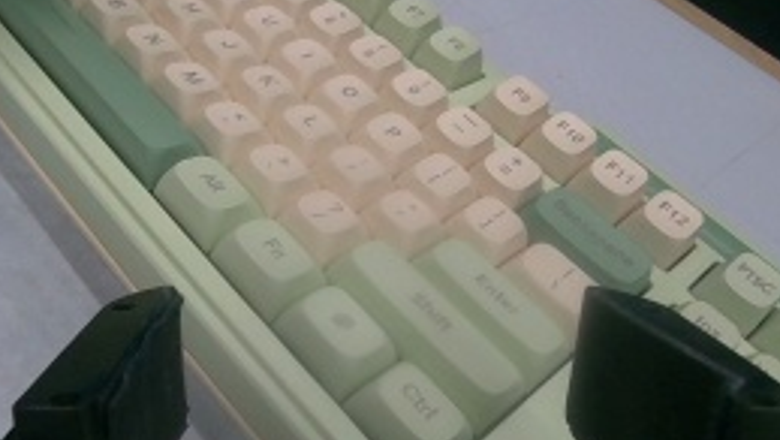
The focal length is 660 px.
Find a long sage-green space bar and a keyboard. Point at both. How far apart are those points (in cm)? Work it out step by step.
Long sage-green space bar: pixel (109, 94), depth ≈ 16.5 cm
Keyboard: pixel (302, 164), depth ≈ 16.6 cm
Difference in the image plane ≈ 5.2 cm
Depth difference = 16.6 − 16.5 = 0.1 cm
Straight-line distance = √(difference in the image plane² + depth difference²) = √(5.2² + 0.1²) = 5.2 cm
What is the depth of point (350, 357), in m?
0.14
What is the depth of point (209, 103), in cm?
17.5
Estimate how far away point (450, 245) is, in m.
0.16
